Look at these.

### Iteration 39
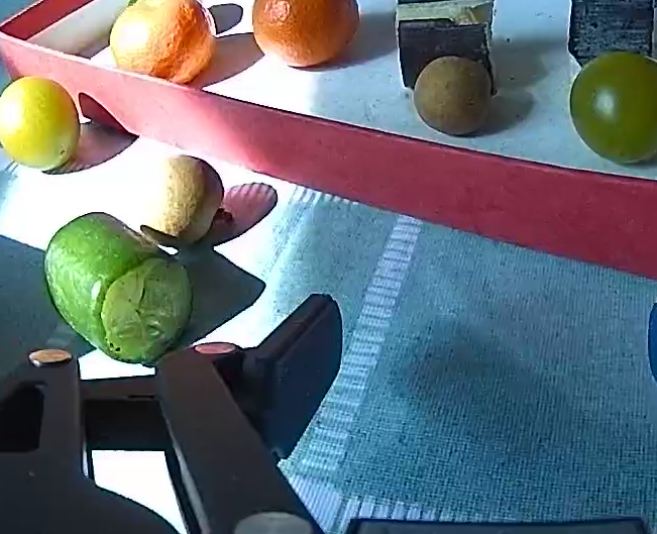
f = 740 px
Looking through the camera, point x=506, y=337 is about 18.6 cm away.

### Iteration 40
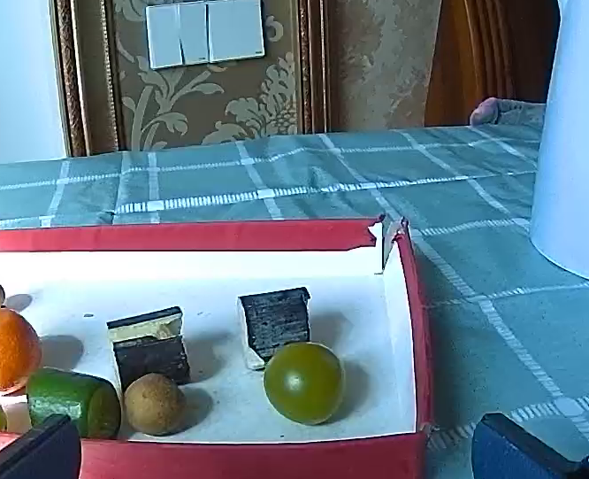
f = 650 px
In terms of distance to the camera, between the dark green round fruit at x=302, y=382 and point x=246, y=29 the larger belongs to point x=246, y=29.
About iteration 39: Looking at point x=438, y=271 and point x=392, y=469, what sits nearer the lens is point x=392, y=469.
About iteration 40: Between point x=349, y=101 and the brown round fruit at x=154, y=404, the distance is 92.5 cm.
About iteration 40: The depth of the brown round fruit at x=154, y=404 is 26.2 cm.
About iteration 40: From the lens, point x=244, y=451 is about 21.9 cm away.
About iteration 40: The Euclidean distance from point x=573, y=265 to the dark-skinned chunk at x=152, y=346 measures 27.3 cm.
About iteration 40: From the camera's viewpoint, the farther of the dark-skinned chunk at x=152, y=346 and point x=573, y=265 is point x=573, y=265.
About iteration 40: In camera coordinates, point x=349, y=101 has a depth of 112.2 cm.
